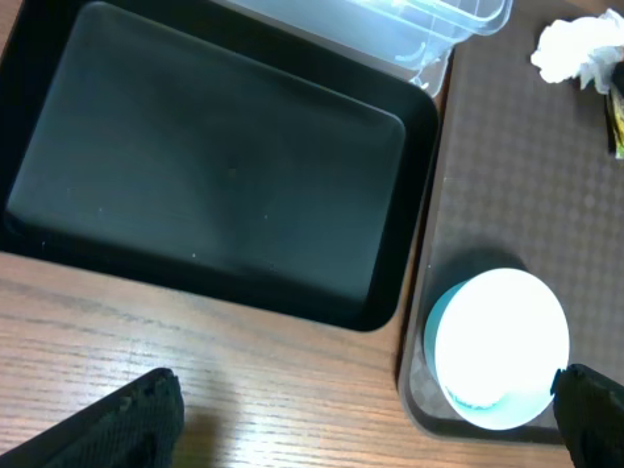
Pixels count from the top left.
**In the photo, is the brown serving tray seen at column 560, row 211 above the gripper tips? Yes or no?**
Yes

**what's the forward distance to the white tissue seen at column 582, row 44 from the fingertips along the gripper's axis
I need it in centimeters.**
35.9 cm

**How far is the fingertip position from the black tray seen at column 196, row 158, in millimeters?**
257 mm

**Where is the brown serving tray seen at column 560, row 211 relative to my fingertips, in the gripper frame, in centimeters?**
Right 18.5 cm, down 8.4 cm, forward 30.4 cm

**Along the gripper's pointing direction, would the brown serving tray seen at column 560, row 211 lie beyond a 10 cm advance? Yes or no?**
Yes

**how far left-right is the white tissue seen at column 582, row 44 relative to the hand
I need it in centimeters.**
Right 20.0 cm

